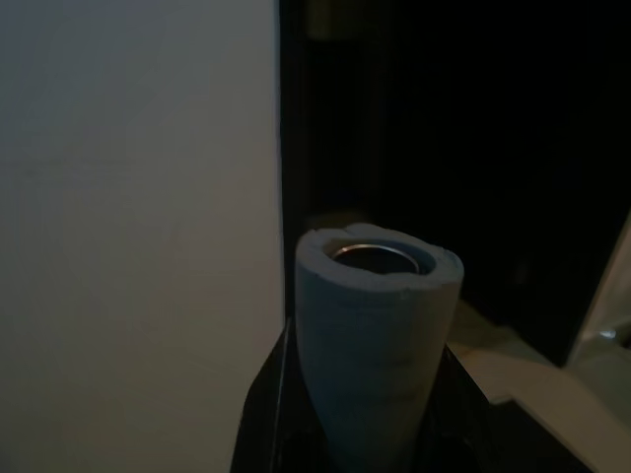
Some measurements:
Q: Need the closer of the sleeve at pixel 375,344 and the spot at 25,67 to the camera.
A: the sleeve at pixel 375,344
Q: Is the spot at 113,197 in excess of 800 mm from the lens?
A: nope
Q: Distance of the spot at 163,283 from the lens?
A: 405 mm
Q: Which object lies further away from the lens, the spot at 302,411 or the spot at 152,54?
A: the spot at 152,54
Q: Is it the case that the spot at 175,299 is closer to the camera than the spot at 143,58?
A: nope
